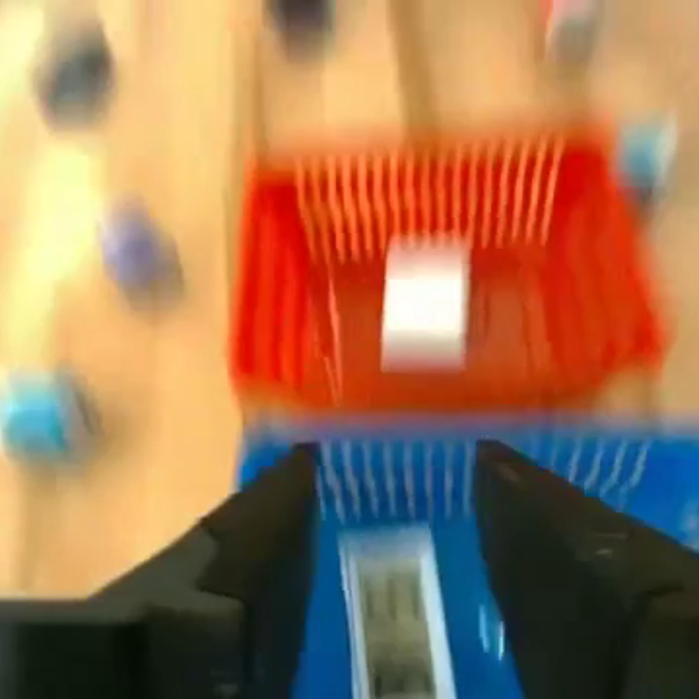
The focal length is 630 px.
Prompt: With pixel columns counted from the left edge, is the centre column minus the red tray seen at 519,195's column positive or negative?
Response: negative

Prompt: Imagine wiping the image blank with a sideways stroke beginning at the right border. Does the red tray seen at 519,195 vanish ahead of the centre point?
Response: yes

